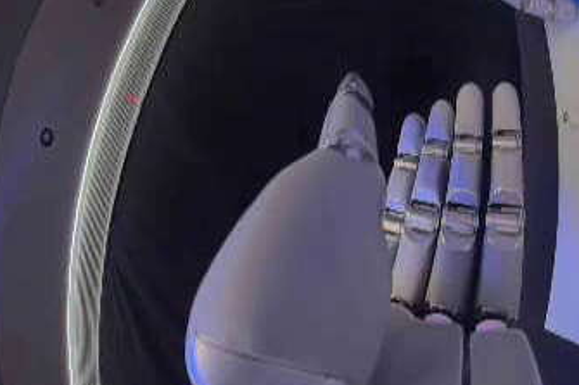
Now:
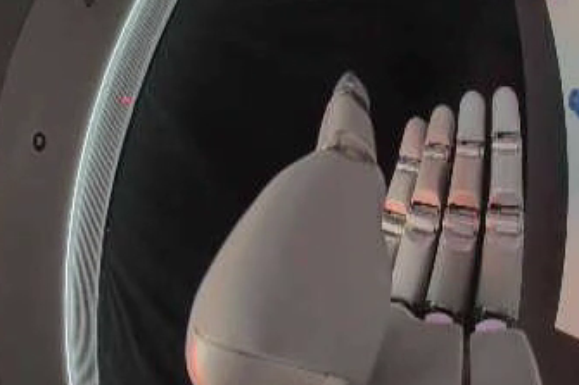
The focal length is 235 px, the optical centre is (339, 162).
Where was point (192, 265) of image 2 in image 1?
[196, 263]
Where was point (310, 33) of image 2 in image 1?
[316, 41]
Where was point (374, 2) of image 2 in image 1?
[379, 12]
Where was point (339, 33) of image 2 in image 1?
[345, 42]
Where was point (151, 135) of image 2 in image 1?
[157, 135]
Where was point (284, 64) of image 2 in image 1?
[290, 70]
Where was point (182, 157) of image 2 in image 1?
[187, 158]
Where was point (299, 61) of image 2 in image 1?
[305, 68]
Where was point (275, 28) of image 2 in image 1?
[282, 34]
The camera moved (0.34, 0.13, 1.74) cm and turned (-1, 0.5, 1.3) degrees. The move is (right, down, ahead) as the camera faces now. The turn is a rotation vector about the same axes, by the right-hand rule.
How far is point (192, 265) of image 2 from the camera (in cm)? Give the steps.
Match in image 1: (196, 263)
Lens distortion: too large to triangulate
Depth ≈ 67.3 cm
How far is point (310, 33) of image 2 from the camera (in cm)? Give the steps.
Match in image 1: (316, 41)
Lens distortion: too large to triangulate
Depth ≈ 73.1 cm
